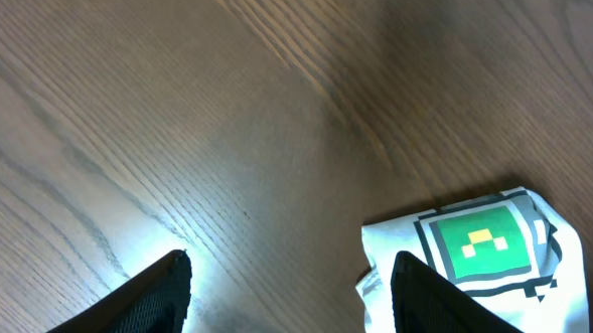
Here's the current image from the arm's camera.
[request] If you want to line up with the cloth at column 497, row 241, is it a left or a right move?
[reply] Right.
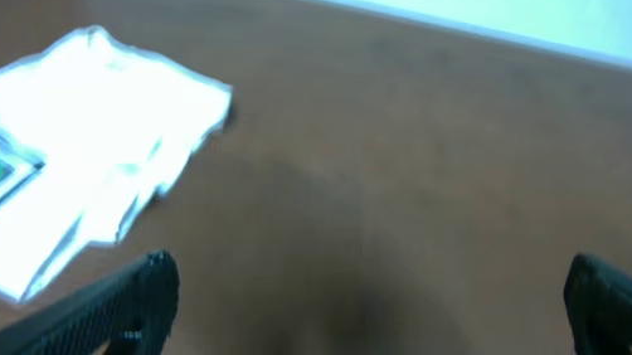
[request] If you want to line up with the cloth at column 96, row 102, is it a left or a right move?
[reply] Left.
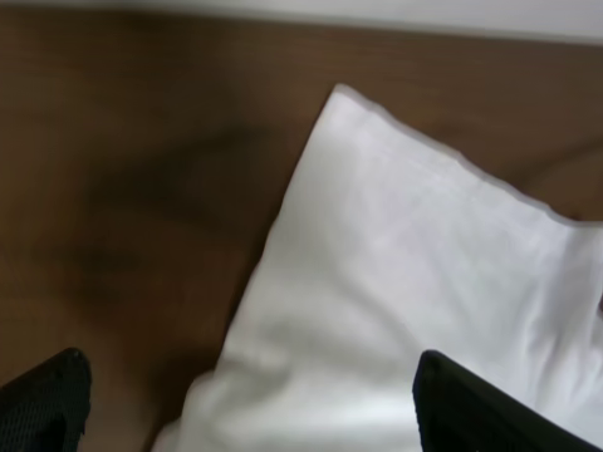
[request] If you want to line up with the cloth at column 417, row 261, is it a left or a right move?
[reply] Right.
